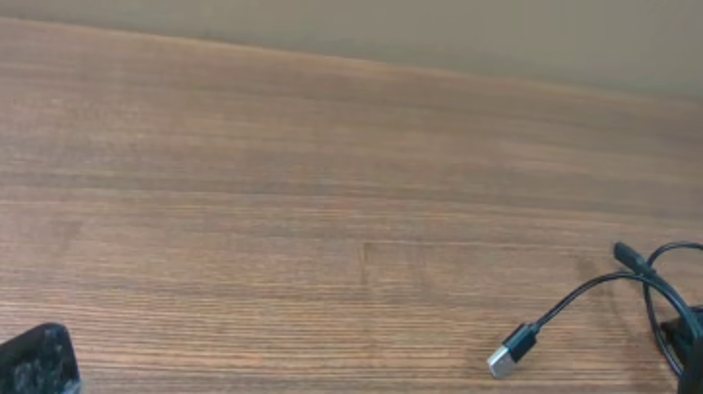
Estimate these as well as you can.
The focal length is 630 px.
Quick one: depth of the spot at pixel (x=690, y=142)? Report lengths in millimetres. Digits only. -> 587
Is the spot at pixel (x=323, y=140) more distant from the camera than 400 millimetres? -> yes
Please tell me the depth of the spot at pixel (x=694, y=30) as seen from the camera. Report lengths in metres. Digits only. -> 0.642
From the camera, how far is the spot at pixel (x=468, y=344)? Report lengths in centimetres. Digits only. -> 33.9
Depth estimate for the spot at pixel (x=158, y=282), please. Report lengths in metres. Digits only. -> 0.343
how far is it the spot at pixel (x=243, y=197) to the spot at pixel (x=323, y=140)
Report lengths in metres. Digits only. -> 0.097
